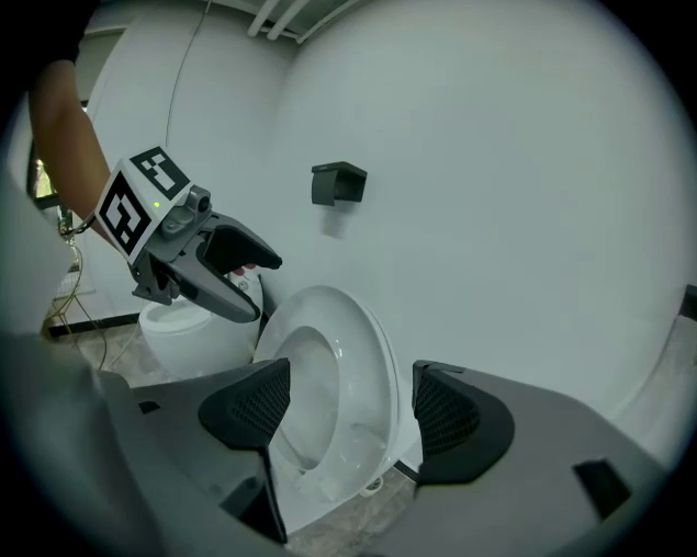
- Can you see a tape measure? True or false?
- False
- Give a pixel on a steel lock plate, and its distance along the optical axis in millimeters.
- Not visible
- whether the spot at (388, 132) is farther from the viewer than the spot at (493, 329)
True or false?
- True
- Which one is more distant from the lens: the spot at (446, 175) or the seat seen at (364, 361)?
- The spot at (446, 175)
